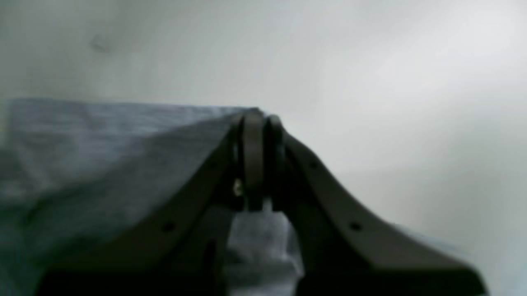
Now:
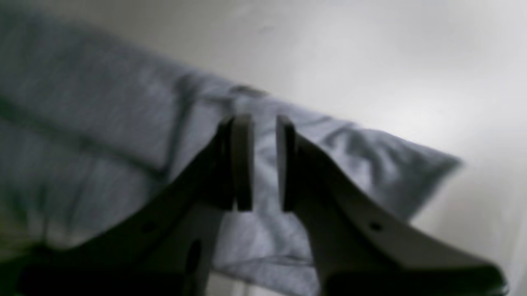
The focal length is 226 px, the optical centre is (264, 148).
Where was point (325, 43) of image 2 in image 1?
[228, 68]
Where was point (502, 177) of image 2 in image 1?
[526, 219]
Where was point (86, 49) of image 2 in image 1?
out of view
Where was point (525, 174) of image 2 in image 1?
out of view
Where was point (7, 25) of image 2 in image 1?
out of view
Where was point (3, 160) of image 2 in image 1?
out of view
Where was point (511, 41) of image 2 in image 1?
out of view
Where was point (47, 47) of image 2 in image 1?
out of view
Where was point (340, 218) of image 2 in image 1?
on the gripper
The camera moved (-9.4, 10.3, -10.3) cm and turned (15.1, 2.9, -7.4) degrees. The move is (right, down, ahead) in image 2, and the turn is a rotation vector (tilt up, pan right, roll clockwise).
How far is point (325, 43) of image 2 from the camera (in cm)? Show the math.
Match in image 1: (228, 68)
Lens distortion: small
Without the rotation = (228, 68) rotated by (-15.1, -2.9, 7.4) degrees = (225, 126)
Parallax in x = 225 - 325 = -100 px
Pixels from centre = 225 - 264 = -39 px
Depth = (focal length * move right - pixels from centre * move ahead) / parallax = (226 * (-9.4) - (-39) * (-10.3)) / (-100) = (-2124.4 - 401.7) / (-100) = -2526.1 / (-100) = 25.3 cm
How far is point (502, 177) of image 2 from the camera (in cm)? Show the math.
Match in image 1: (526, 219)
Lens distortion: too large to triangulate
Depth: about 27.9 cm
